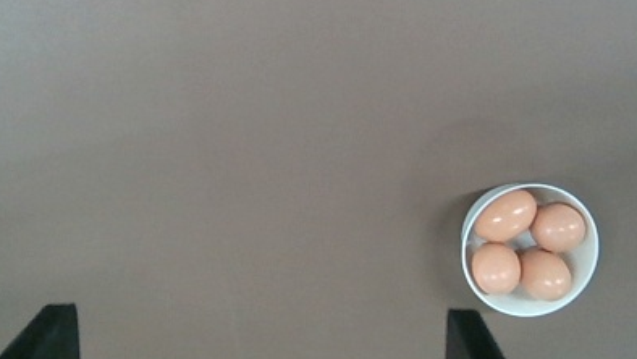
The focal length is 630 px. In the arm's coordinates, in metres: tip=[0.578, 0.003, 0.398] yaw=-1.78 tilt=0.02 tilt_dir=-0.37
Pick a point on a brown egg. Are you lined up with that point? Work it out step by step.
Brown egg: pixel (558, 228)
Where the gripper would land: (291, 118)
Gap right in the image ~ 0.227 m
Gap up in the image ~ -0.091 m
Image right, in the arm's axes = (cos(yaw), sin(yaw)) = (cos(-1.78), sin(-1.78)) = (-0.208, -0.978)
Image up, in the arm's axes = (-sin(yaw), cos(yaw)) = (0.978, -0.208)
Move = gap right * image right + gap up * image up = 0.227 * (-0.208, -0.978) + (-0.091) * (0.978, -0.208) = (-0.136, -0.203) m
Goal = tip + move = (0.578, 0.003) + (-0.136, -0.203) = (0.442, -0.200) m
Distance to move = sqrt((-0.136)**2 + (-0.203)**2) = 0.244 m
Lined up (within 0.02 m)? 0.244 >= 0.02, so no
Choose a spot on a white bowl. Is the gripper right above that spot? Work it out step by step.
White bowl: pixel (516, 303)
Where the gripper would land: (291, 118)
Gap right in the image ~ 0.195 m
Gap up in the image ~ -0.160 m
Image right, in the arm's axes = (cos(yaw), sin(yaw)) = (cos(-1.78), sin(-1.78)) = (-0.208, -0.978)
Image up, in the arm's axes = (-sin(yaw), cos(yaw)) = (0.978, -0.208)
Move = gap right * image right + gap up * image up = 0.195 * (-0.208, -0.978) + (-0.160) * (0.978, -0.208) = (-0.197, -0.157) m
Goal = tip + move = (0.578, 0.003) + (-0.197, -0.157) = (0.381, -0.154) m
Distance to move = sqrt((-0.197)**2 + (-0.157)**2) = 0.252 m
Lined up (within 0.02 m)? 0.252 >= 0.02, so no
